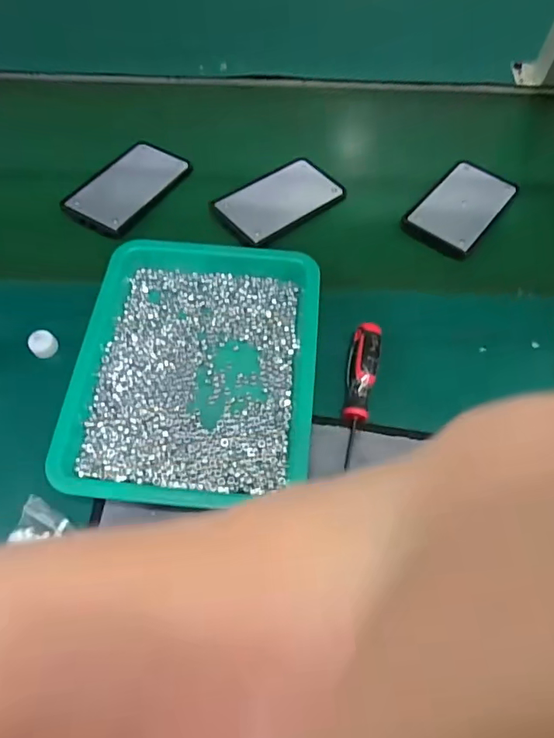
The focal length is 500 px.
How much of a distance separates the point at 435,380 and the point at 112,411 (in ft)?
0.89

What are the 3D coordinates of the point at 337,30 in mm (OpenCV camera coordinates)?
(94, -527, 783)

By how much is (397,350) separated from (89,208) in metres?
0.32

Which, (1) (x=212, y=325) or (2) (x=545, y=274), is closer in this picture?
(1) (x=212, y=325)

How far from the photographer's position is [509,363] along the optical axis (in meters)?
0.42

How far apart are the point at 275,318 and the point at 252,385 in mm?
63

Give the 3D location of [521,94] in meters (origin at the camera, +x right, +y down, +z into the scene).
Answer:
(0.279, -0.313, 0.574)

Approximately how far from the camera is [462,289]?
0.46 metres

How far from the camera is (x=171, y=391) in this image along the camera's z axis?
38.5 centimetres

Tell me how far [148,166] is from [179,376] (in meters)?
0.25

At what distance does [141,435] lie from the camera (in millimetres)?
364

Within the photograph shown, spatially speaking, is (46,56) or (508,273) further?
(46,56)

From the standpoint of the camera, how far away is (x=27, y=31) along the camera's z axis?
1.09 meters

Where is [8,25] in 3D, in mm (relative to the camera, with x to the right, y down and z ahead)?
(-566, -725, 1063)

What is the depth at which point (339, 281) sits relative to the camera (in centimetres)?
48.0

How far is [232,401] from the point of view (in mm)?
384

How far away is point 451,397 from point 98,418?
29.0 centimetres

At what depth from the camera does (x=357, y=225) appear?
0.48 meters

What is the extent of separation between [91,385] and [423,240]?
321mm

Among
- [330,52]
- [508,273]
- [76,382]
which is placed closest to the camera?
[76,382]

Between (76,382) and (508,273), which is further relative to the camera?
(508,273)

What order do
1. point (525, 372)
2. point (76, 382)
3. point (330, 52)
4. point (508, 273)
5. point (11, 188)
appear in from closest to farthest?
point (76, 382), point (525, 372), point (508, 273), point (11, 188), point (330, 52)

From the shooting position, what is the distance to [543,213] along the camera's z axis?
19.59 inches
